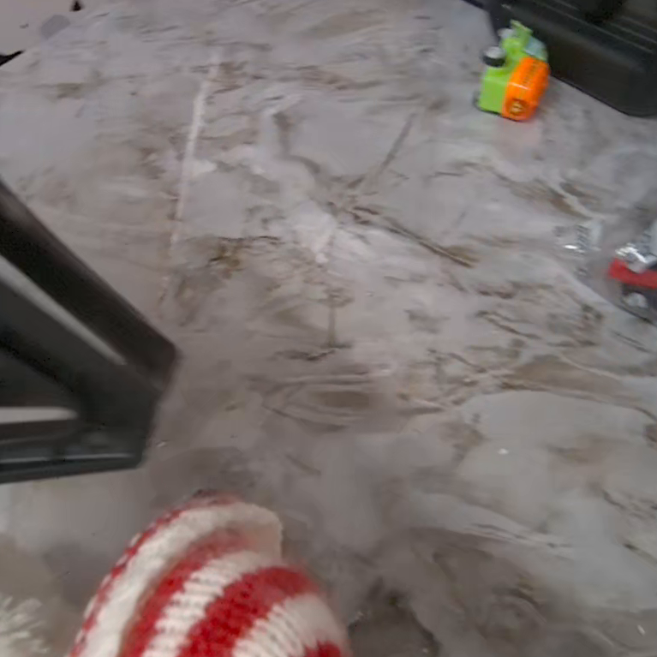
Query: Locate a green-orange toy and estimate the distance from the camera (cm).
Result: (511, 76), 33 centimetres
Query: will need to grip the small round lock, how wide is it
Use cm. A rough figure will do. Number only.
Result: not found
